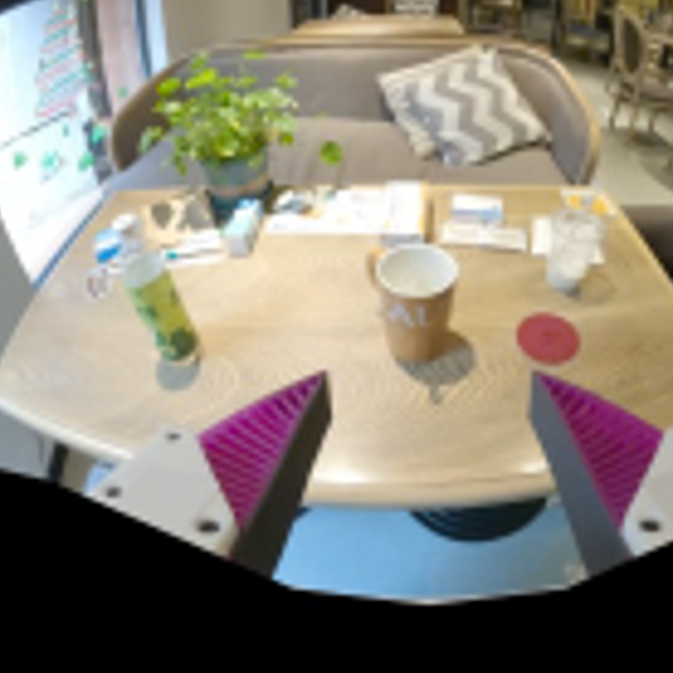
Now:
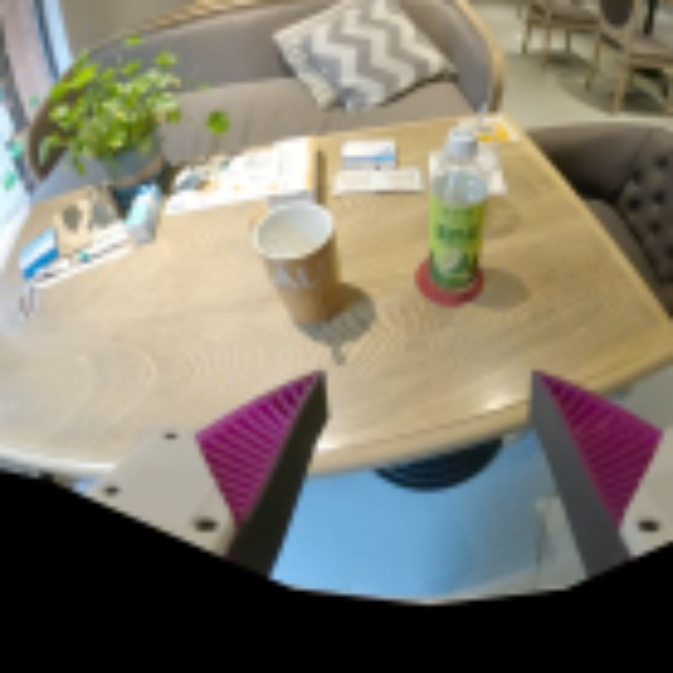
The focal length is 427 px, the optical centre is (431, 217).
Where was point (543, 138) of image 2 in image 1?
[635, 216]
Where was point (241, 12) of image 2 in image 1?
[346, 48]
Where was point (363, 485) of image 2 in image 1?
[399, 526]
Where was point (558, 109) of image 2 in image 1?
[640, 189]
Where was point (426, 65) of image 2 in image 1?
[524, 130]
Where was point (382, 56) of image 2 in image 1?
[484, 115]
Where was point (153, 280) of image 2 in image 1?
[247, 292]
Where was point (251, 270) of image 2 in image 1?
[353, 301]
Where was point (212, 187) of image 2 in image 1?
[315, 215]
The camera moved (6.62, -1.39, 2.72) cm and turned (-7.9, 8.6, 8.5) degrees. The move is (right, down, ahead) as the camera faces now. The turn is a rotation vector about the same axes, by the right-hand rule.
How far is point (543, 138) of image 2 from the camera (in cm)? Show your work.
Same point in image 1: (635, 216)
Lens distortion: too large to triangulate
Depth by eye: about 102.3 cm
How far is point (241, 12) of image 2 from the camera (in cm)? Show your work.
Same point in image 1: (346, 48)
Lens distortion: too large to triangulate
Depth by eye: about 139.8 cm
